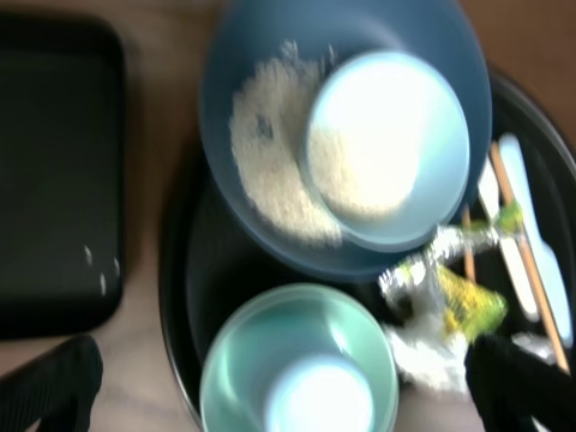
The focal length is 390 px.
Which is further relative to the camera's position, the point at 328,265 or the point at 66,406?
the point at 328,265

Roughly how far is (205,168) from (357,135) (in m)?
0.11

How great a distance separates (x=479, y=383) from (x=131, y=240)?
8.98 inches

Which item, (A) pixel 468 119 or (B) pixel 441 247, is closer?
(B) pixel 441 247

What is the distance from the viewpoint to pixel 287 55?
0.27 metres

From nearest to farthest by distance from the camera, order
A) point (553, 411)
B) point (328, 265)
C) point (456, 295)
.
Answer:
point (553, 411) < point (328, 265) < point (456, 295)

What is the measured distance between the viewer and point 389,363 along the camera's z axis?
0.24 m

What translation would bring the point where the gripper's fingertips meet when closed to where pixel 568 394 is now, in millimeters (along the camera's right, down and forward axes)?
(48, -4, -31)

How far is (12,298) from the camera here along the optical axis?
24.1 centimetres

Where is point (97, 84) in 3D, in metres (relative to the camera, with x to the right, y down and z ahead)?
(-0.130, -0.090, 0.264)

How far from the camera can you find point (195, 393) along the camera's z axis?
0.805 ft

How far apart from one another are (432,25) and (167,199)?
218 mm

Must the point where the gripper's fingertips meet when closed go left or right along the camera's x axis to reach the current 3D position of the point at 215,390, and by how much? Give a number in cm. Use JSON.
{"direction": "left", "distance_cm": 3.9}

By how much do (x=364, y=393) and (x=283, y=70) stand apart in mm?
209

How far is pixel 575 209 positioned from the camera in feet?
1.10

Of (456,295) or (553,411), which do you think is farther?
(456,295)

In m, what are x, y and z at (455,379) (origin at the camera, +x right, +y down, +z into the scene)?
(0.103, 0.101, 0.238)

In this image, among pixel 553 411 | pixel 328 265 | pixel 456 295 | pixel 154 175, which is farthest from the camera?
pixel 456 295

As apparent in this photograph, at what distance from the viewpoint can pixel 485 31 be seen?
0.35 metres

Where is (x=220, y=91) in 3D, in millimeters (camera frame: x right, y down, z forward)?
(-42, -77, 241)

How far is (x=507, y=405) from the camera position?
3.21 inches

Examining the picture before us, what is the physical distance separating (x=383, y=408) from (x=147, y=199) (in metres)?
0.20

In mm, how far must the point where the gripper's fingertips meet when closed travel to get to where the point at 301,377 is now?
104

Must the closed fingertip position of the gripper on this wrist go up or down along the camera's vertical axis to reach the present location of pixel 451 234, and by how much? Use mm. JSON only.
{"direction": "up", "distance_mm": 22}

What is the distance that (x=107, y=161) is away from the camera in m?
0.26

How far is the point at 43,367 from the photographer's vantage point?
0.240ft

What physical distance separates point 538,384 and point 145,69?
0.28 m
